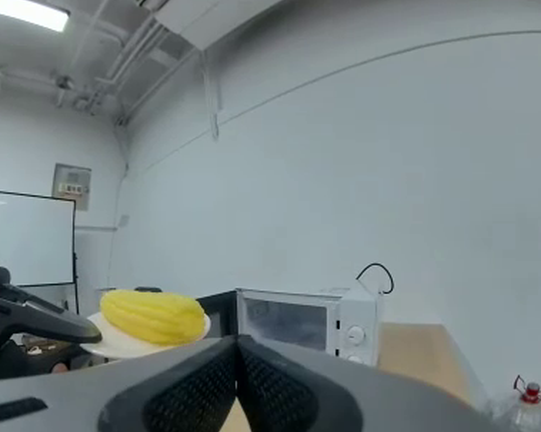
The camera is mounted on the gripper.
### Depth of pixel (411, 315) from the viewer? Answer in a sentence.
I'd say 80.8 cm.

### Locate a microwave with one point.
(307, 321)

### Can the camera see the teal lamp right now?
No.

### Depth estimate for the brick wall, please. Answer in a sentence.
I can't see the brick wall here.

### Give me the depth of pixel (117, 49). Tell me briefly.
Approximately 151.3 cm.

### What's the camera depth reading for the corn? Tell me briefly.
Roughly 18.2 cm from the viewpoint.

